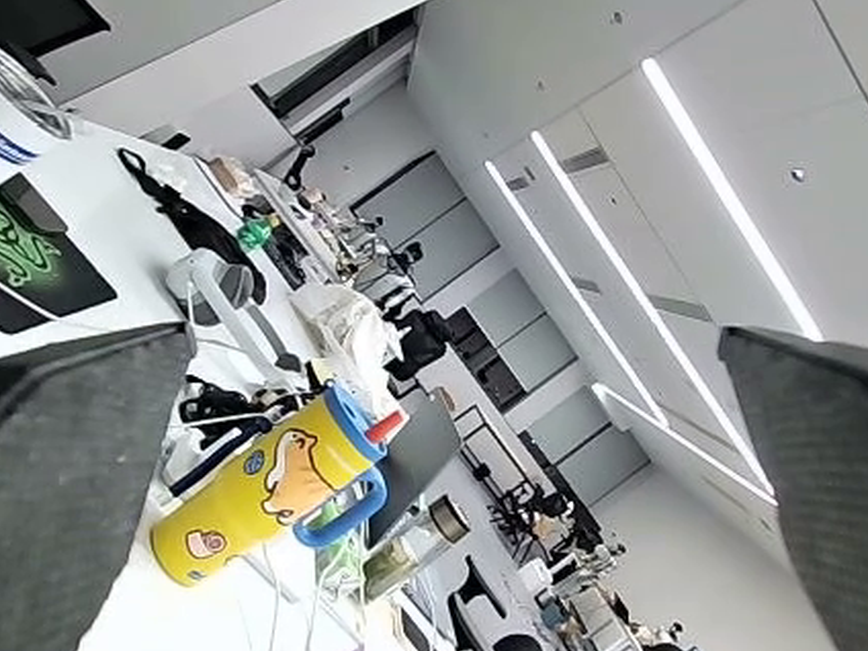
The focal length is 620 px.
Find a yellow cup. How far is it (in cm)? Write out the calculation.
Position in the image: (265, 490)
Edges: (174, 580), (368, 436)
Apparent span = √((368 − 174)² + (580 − 436)²) = 242 px
Real span ≈ 21.0 cm
Distance from the camera = focal length × real span ÷ apparent span = 620 × 21.0 ÷ 242 = 53.8 cm
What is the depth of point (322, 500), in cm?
56.5
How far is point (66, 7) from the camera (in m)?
1.624
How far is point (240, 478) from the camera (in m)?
0.547
